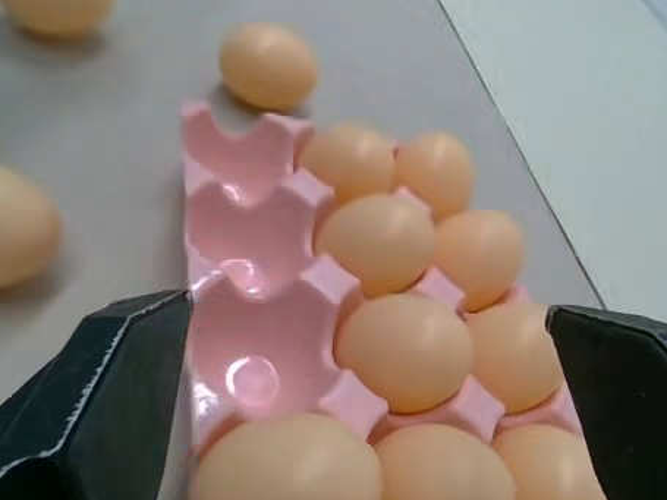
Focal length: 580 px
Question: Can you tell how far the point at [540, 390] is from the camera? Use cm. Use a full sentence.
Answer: The depth of the point at [540, 390] is 19.5 centimetres.

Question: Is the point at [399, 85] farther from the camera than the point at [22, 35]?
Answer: yep

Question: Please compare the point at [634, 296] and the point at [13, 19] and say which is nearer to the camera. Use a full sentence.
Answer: Comparing the point at [634, 296] and the point at [13, 19], the smaller distance from the camera belongs to the point at [13, 19].

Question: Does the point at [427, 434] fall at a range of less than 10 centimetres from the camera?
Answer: nope

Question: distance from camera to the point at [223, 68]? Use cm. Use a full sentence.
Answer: The picture puts the point at [223, 68] at a depth of 27.9 centimetres.

